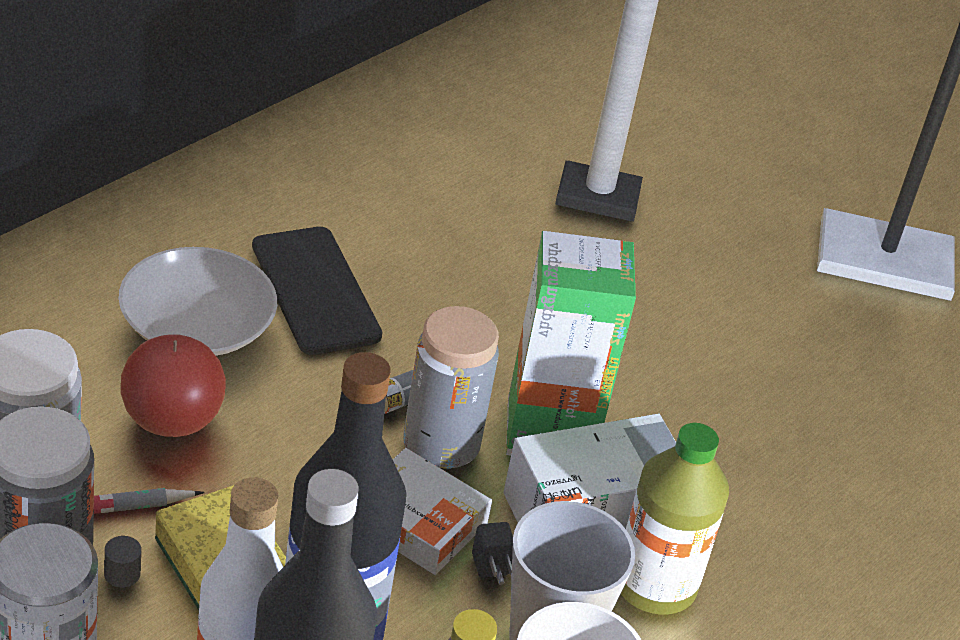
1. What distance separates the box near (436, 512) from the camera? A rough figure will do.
Relative to the camera, the box near (436, 512) sits at a depth of 5 feet.
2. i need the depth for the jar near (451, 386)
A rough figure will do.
From the viewpoint of this photo, the jar near (451, 386) is 5 feet away.
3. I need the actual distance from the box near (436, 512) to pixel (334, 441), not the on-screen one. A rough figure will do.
Measured point to point, the box near (436, 512) and pixel (334, 441) are 1 foot apart.
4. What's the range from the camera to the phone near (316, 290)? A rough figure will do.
The distance between the lens and the phone near (316, 290) is 6 feet.
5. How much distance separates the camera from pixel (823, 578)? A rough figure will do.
The depth of pixel (823, 578) is 5 feet.
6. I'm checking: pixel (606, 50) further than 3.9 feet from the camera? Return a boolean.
True
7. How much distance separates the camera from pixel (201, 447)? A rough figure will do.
Pixel (201, 447) has a depth from the camera of 5 feet.
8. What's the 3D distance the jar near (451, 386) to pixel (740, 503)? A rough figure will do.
Measured in 3D, the distance from the jar near (451, 386) to pixel (740, 503) is 1 foot.
